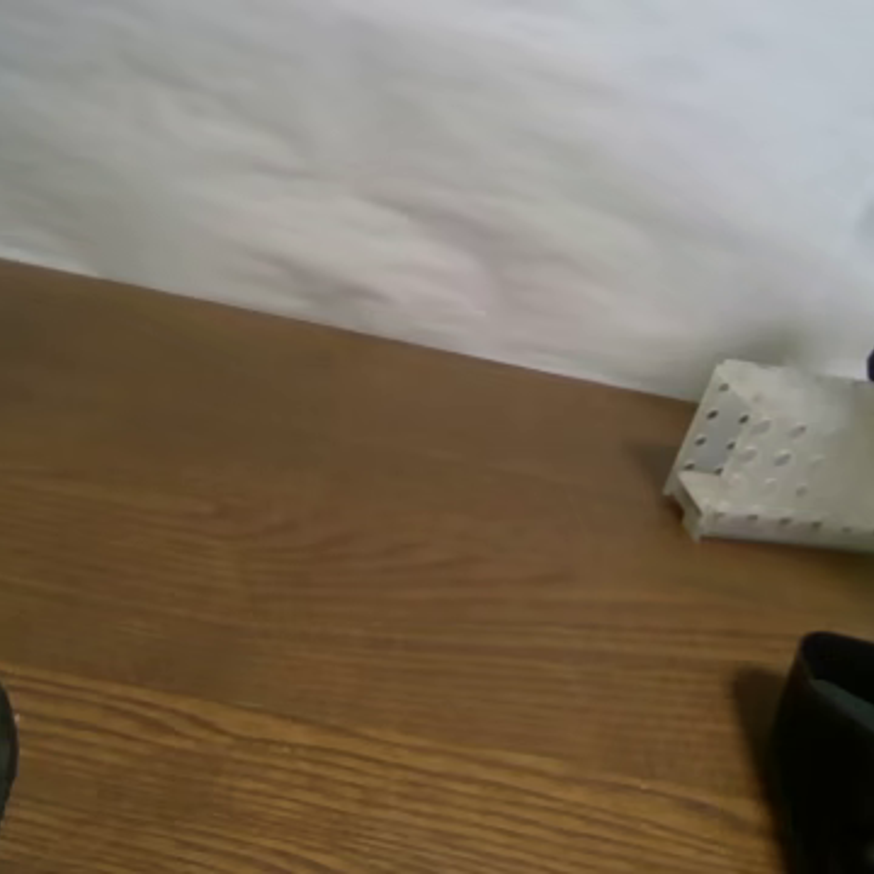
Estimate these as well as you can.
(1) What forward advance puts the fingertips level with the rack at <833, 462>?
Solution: I'd say 34.2 centimetres.
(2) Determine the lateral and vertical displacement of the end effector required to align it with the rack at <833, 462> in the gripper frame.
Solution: It's 23.4 centimetres to the right and 14.0 centimetres down in the gripper's frame.
